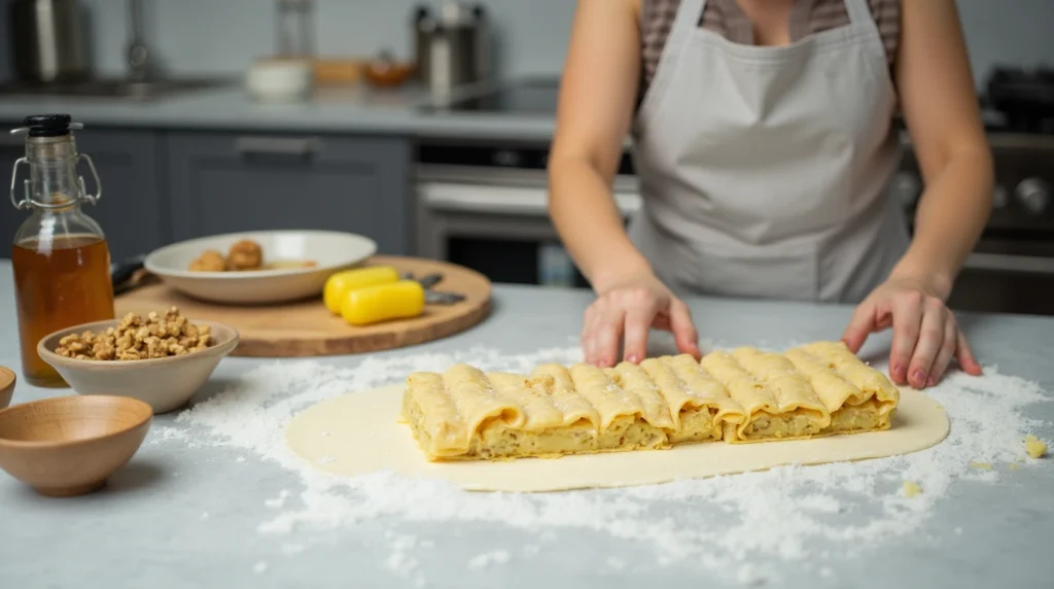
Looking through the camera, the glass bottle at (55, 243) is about 133.7 cm away.
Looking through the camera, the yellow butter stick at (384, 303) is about 153.9 cm away.
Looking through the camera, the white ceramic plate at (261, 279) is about 156.4 cm away.
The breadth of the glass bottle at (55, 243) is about 7.1 cm.
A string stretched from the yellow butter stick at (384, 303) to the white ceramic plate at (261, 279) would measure 11.7 cm.
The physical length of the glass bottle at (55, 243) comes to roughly 21.0 cm.
